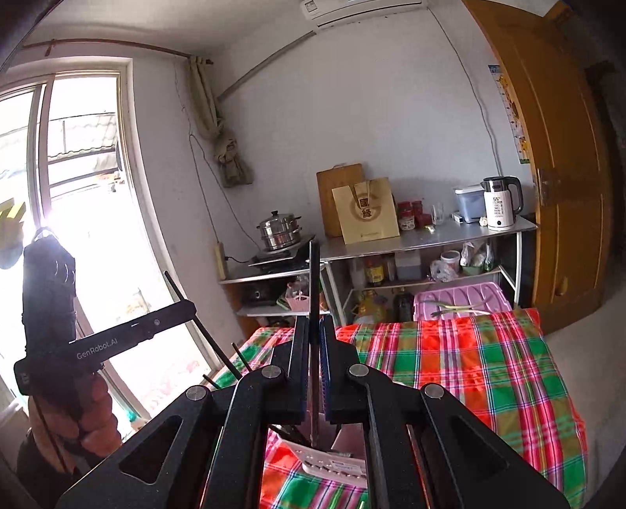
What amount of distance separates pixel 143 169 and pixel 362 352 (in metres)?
1.412

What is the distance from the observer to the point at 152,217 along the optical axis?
1.158 metres

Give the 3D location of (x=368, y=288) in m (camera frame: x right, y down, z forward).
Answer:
(0.358, 0.218, 1.519)

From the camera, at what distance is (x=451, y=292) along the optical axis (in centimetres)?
123.5

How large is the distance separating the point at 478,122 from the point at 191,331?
7.312ft

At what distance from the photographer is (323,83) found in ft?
4.348

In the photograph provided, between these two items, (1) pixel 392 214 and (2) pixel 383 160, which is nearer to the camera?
(1) pixel 392 214

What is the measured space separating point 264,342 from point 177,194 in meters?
1.108

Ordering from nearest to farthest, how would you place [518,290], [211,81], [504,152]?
[518,290] → [504,152] → [211,81]

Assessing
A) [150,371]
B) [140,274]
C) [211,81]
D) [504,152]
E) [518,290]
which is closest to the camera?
[518,290]

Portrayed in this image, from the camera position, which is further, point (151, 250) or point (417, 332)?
point (151, 250)

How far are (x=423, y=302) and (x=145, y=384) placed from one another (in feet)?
7.460

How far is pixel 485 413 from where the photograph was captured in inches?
9.54

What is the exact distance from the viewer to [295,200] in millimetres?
1668

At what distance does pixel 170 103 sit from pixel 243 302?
4.941ft

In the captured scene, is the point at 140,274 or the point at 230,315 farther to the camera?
the point at 140,274

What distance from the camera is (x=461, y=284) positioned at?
1.272 metres

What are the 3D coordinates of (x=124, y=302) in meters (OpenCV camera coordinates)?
(-2.673, 0.658, 2.605)

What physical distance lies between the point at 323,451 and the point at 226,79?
2167mm

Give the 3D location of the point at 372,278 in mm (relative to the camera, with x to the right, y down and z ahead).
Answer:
(379, 148, 1497)

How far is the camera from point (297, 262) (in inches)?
52.65

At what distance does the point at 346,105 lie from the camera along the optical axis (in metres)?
1.338

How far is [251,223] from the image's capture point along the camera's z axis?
5.943 ft
